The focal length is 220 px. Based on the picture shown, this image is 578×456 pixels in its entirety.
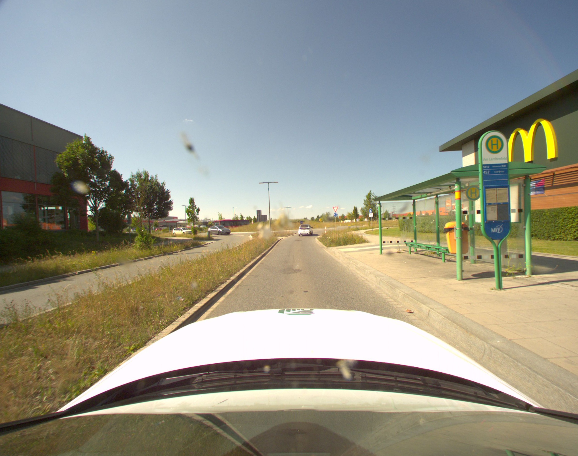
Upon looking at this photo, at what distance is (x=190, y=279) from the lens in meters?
5.60

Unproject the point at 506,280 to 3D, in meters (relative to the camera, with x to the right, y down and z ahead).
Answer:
(4.47, 1.12, 4.53)

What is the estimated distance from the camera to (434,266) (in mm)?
6276

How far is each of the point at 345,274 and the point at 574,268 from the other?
524 cm

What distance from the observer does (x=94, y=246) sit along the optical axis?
706 inches

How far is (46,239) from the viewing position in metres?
14.7

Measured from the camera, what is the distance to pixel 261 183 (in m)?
28.8

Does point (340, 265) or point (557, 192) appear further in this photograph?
point (557, 192)

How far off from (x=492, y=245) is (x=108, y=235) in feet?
109

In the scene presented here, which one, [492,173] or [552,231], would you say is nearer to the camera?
[552,231]

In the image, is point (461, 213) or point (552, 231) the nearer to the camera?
point (461, 213)

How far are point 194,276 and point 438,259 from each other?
7456 millimetres

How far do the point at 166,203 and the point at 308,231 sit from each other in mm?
17669

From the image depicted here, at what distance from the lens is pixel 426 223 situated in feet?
63.6

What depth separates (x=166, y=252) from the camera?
15.4 meters

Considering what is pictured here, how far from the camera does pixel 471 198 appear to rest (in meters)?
4.69

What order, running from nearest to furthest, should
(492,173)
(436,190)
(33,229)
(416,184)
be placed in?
1. (416,184)
2. (436,190)
3. (33,229)
4. (492,173)

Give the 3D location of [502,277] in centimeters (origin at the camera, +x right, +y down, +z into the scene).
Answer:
(465, 111, 481)

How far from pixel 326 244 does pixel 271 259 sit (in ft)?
19.1

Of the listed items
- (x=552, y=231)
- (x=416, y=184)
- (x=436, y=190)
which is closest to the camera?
(x=416, y=184)

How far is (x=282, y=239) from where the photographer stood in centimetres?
2364

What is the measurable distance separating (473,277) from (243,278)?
5.83 metres

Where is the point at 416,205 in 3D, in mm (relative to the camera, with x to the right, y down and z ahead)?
(5250, -891, 9183)
